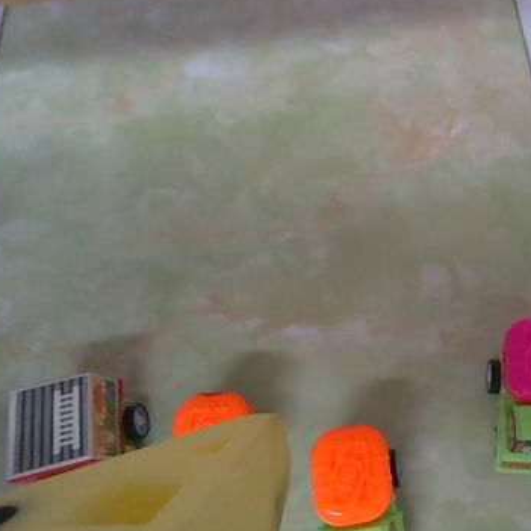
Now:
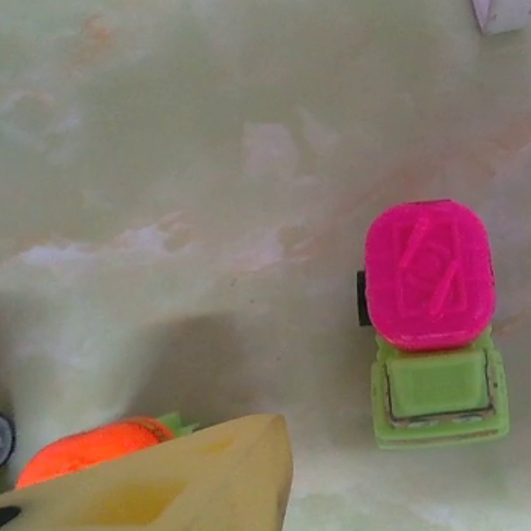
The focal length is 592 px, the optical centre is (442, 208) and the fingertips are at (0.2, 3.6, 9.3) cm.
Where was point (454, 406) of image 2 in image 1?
out of view
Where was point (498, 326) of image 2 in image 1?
out of view
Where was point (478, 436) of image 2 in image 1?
out of view
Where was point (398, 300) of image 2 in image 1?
[525, 371]
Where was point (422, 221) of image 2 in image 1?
out of view
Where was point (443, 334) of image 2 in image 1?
out of view
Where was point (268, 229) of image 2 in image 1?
[432, 330]
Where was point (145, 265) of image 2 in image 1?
[357, 344]
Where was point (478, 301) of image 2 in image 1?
out of view
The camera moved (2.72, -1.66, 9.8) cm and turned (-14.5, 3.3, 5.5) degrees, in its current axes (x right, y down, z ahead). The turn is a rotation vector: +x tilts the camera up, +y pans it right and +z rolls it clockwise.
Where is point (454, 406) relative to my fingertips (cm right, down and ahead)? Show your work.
Same point in image 1: out of view, so can't triangulate
Depth ≈ 11.3 cm
Right of the camera = (x − centre x) × depth / focal length = (454 − 442) × 11.3 / 592 = 0.2 cm
Down from the camera = (y − centre y) × depth / focal length = (406 − 208) × 11.3 / 592 = 3.8 cm
From the fingertips = (right, down, depth) − fingertips = (0.2, 3.8, 11.3) − (0.2, 3.6, 9.3) = (0.0, 0.2, 2.0) cm
Is that point where the fingertips would close? no
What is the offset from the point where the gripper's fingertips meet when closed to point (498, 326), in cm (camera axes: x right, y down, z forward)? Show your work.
Same point in image 1: out of view, so can't triangulate
Depth ≈ 14.5 cm
Right of the camera = (x − centre x) × depth / focal length = (498 − 442) × 14.5 / 592 = 1.4 cm
Down from the camera = (y − centre y) × depth / focal length = (326 − 208) × 14.5 / 592 = 2.9 cm
From the fingertips = (right, down, depth) − fingertips = (1.4, 2.9, 14.5) − (0.2, 3.6, 9.3) = (1.2, -0.7, 5.2) cm
Is that point where the fingertips would close? no
